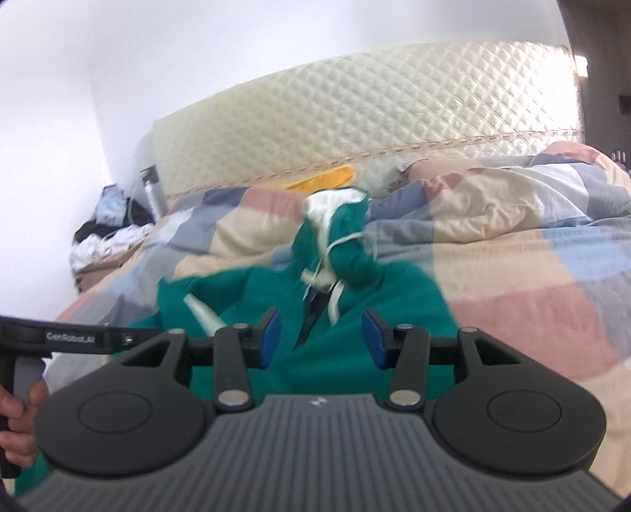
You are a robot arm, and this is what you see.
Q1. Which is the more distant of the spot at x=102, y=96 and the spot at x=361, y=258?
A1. spot at x=102, y=96

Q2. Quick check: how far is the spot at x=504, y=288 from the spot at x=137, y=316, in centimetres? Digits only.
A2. 73.0

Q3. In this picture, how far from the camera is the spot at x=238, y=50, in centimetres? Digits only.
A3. 97.2

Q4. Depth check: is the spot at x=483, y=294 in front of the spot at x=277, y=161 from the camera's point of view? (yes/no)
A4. Yes.

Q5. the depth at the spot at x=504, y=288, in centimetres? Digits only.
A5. 38.8

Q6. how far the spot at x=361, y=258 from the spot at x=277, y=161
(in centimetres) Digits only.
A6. 67.9

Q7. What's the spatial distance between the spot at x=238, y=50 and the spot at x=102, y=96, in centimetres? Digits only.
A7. 89.7

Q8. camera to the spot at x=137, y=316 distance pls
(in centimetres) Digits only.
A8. 55.7

